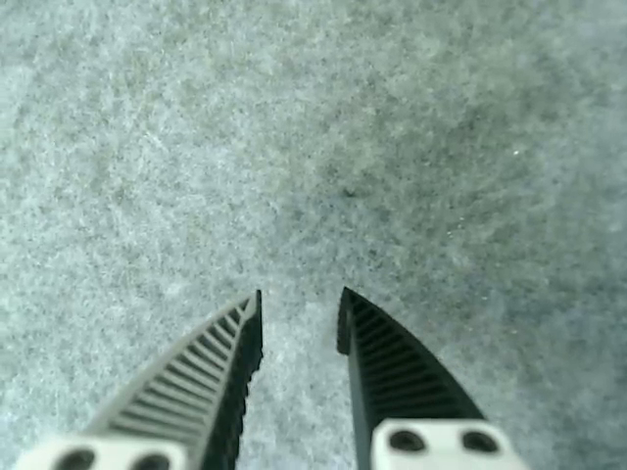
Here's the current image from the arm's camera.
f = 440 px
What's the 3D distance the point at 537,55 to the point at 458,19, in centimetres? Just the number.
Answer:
2.5
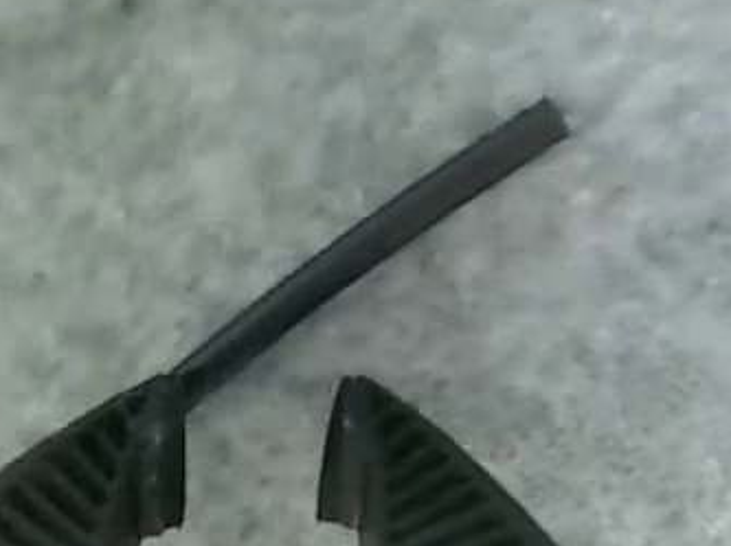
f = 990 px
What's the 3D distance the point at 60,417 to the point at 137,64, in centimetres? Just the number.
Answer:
4.7
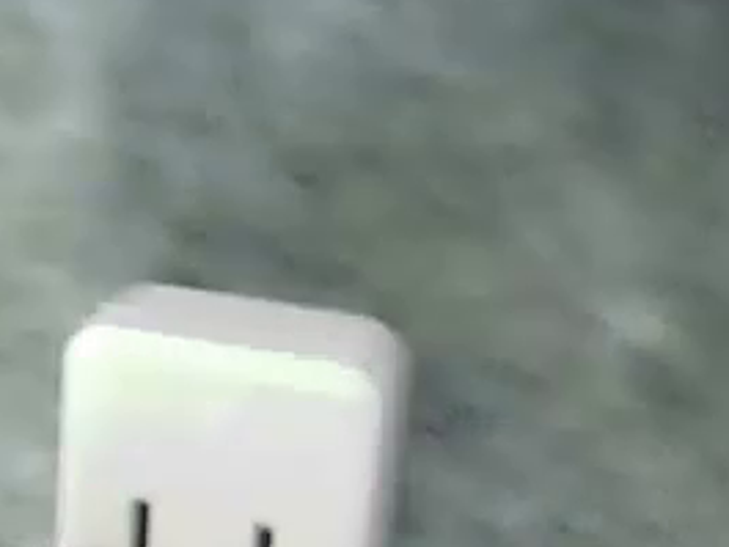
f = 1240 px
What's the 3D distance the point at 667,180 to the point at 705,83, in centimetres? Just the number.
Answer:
1.0
